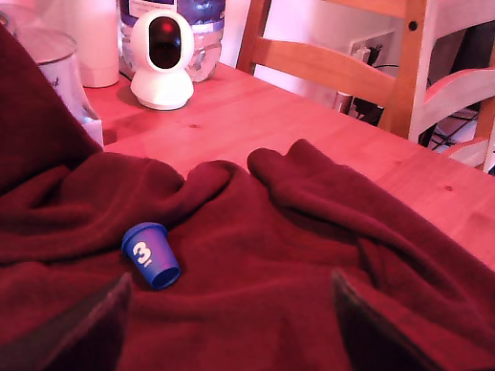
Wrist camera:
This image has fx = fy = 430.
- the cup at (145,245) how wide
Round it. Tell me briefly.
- Probably around 3 cm.
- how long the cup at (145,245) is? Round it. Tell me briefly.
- 5 cm.
